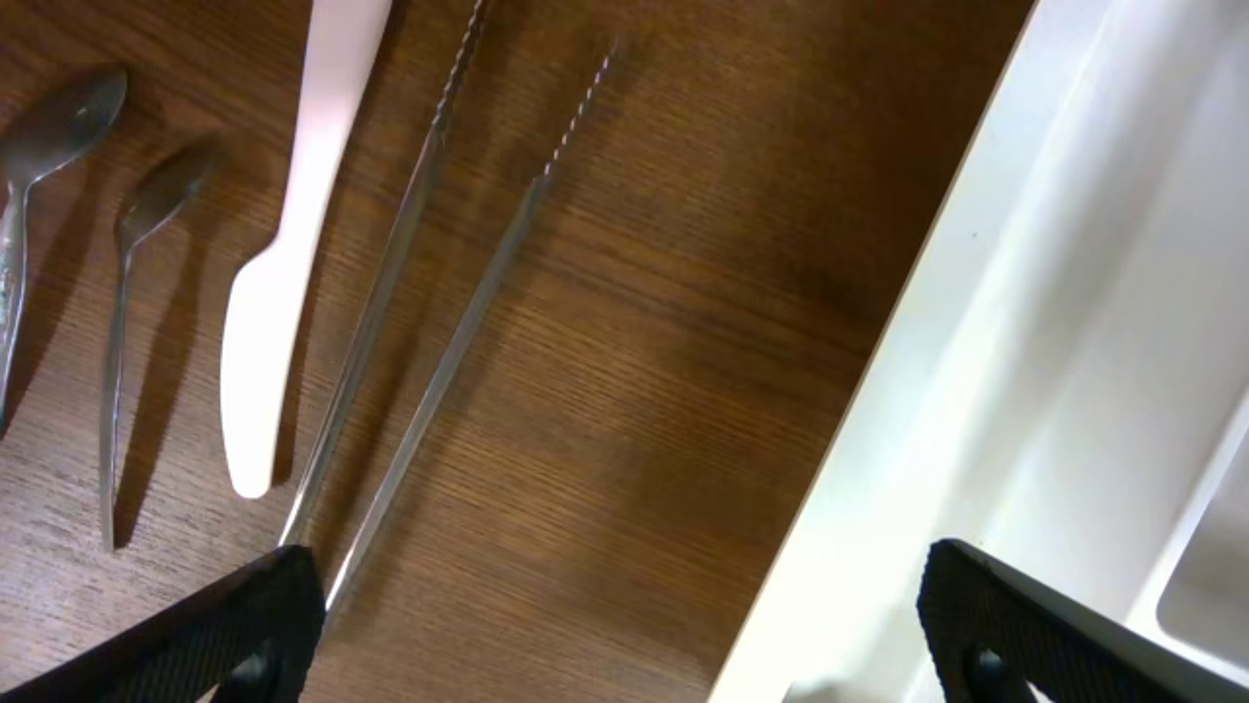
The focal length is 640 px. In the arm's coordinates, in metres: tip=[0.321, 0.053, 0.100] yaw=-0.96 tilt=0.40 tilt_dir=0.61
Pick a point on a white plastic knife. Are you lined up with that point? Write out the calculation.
White plastic knife: pixel (262, 393)
Going straight down, the gripper lands at: (622, 439)
Gap right in the picture ~ -0.113 m
Gap up in the picture ~ 0.013 m
Picture right, in the arm's axes = (cos(yaw), sin(yaw)) = (cos(-0.96), sin(-0.96)) = (0.574, -0.819)
Picture up, in the arm's axes = (-sin(yaw), cos(yaw)) = (0.819, 0.574)
Move = gap right * picture right + gap up * picture up = -0.113 * (0.574, -0.819) + 0.013 * (0.819, 0.574) = (-0.054, 0.100) m
New position = tip + move = (0.321, 0.053) + (-0.054, 0.100) = (0.267, 0.153) m
Distance to move = sqrt((-0.054)**2 + 0.100**2) = 0.114 m
Lined up (within 0.02 m)? 0.114 >= 0.02, so no
